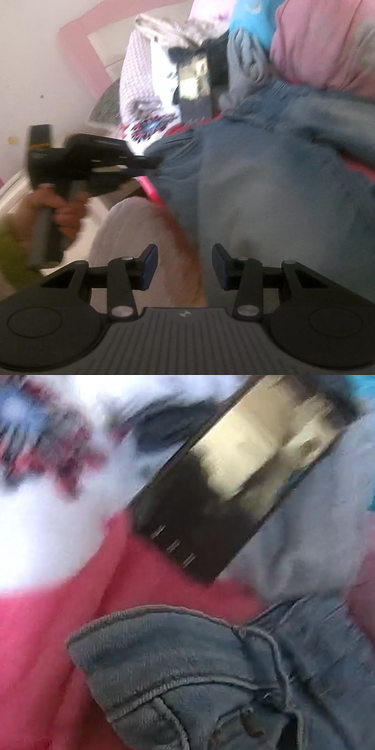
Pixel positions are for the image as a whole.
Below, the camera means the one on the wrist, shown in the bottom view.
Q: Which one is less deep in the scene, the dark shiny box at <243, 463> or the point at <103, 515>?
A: the point at <103, 515>
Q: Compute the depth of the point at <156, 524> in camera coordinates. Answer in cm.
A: approximately 28.6 cm
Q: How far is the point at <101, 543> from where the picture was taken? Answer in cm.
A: approximately 23.4 cm
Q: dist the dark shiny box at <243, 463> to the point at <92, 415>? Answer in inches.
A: approximately 4.2 in
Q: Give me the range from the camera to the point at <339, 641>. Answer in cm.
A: approximately 35.5 cm
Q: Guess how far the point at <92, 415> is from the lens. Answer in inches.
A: approximately 12.5 in
